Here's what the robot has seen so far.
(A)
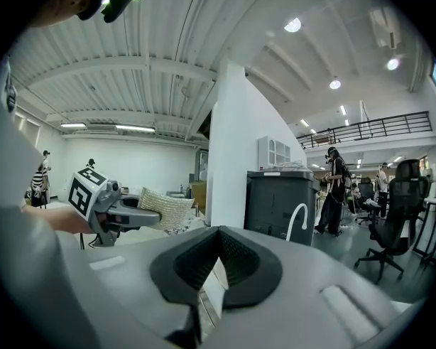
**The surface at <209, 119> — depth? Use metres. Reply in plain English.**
The camera is 2.29 m from the surface at <209, 119>.

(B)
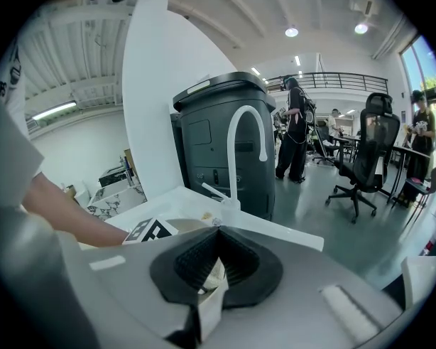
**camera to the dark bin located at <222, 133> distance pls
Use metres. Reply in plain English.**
Around 0.48 m.

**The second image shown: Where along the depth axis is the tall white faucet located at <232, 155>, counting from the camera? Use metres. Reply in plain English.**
Roughly 0.21 m from the viewpoint.

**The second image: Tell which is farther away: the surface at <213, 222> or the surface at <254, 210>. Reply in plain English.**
The surface at <254, 210>, by depth.

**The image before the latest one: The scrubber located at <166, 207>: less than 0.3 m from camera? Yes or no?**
yes

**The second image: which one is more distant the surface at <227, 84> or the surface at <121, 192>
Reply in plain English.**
The farther one is the surface at <121, 192>.

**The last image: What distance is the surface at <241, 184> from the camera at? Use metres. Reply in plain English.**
I'd estimate 0.53 m.

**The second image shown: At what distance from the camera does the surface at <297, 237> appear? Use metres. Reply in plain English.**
Its depth is about 0.22 m.

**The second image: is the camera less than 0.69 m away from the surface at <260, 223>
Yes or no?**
yes

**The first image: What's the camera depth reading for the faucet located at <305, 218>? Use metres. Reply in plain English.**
Roughly 0.47 m from the viewpoint.

